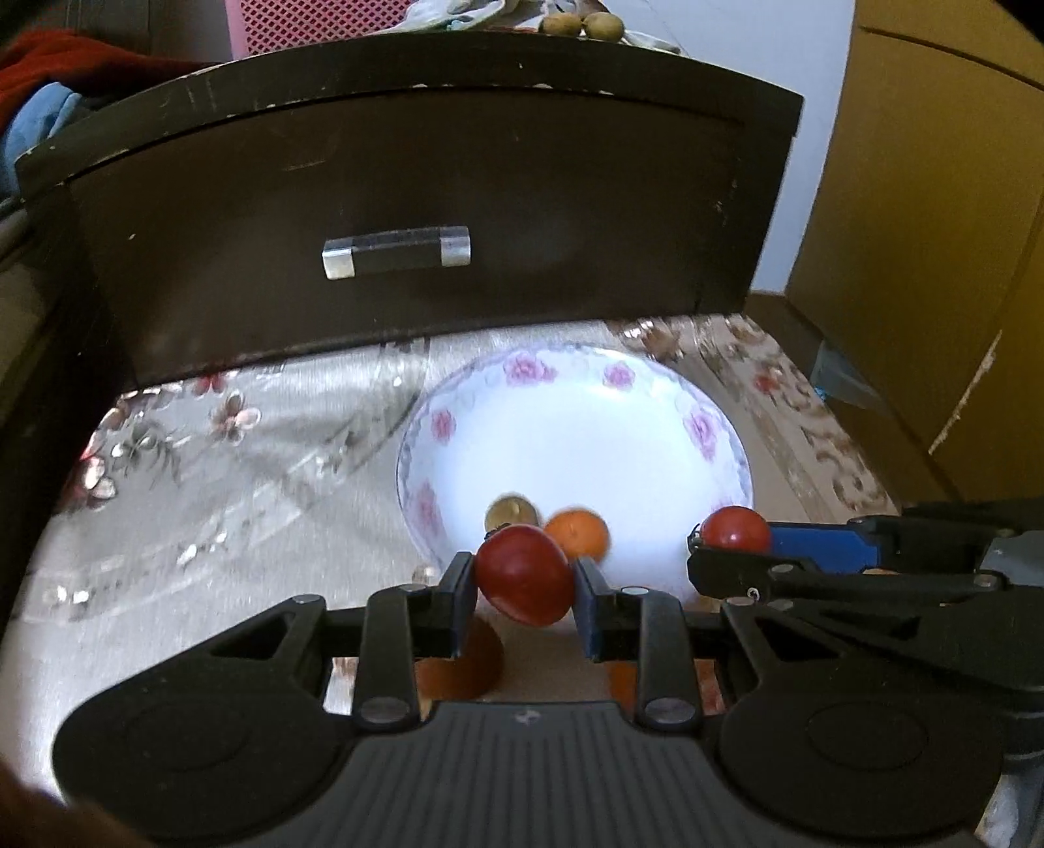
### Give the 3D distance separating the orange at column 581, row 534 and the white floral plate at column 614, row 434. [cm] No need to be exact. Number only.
9

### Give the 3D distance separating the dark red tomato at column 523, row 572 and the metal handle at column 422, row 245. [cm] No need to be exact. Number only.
21

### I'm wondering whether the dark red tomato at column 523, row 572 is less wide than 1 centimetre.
No

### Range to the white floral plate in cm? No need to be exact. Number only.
28

